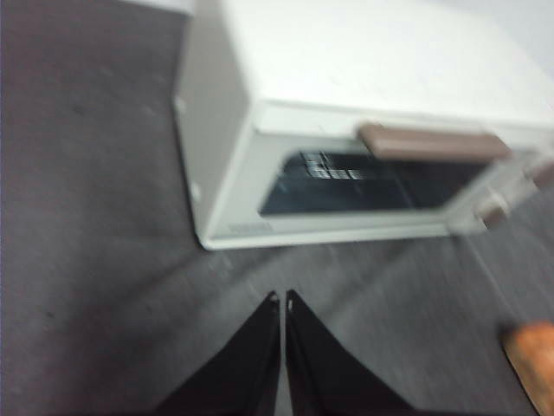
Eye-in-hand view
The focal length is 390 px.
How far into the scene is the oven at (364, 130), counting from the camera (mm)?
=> 273 mm
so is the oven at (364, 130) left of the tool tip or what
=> nope
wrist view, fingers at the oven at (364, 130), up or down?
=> up
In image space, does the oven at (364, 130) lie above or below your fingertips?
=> above
